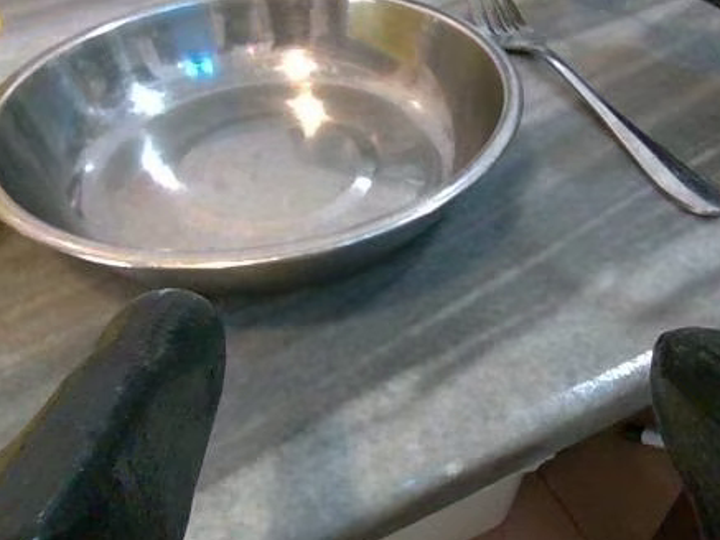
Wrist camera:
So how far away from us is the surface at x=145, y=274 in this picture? 6.4in
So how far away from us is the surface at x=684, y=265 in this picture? 7.0in
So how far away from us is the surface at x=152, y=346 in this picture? 3.2in
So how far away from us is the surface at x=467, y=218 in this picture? 7.8in
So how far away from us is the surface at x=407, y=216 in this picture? 6.2in
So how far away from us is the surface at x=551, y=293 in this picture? 6.9in
